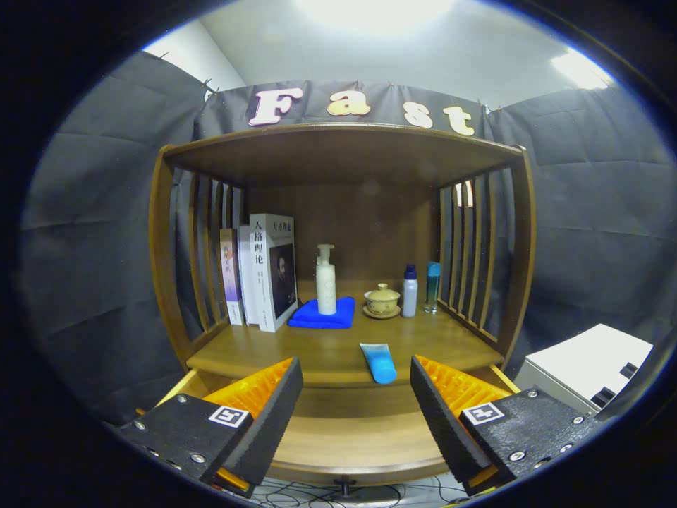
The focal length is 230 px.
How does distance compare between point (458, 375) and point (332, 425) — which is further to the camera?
point (332, 425)

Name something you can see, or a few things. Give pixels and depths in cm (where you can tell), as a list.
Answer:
- white pump bottle [325,281]: 52.8 cm
- slim teal bottle [433,286]: 51.7 cm
- desk [333,353]: 35.1 cm
- wooden cabinet [163,247]: 26.8 cm
- drawer [347,437]
- saucer [386,316]: 49.1 cm

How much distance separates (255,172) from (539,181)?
119.1 cm

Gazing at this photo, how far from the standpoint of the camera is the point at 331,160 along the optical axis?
37.8 centimetres

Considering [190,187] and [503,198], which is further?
[503,198]

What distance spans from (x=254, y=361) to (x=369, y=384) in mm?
183

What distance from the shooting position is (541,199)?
29.34 inches

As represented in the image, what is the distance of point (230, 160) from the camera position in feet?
1.085

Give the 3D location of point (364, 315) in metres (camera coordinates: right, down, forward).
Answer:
(0.061, 0.165, 0.525)

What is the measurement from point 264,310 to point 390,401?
314 mm

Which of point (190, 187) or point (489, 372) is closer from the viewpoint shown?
point (489, 372)

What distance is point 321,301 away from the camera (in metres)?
0.525

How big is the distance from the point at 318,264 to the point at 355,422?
0.392 meters

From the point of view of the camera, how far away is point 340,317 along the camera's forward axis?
470mm

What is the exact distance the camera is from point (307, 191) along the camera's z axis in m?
0.604

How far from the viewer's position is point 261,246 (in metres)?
0.423

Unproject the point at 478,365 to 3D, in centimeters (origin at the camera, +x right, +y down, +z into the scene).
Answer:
(21.2, 19.5, 26.5)

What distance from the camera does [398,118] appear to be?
0.938 metres
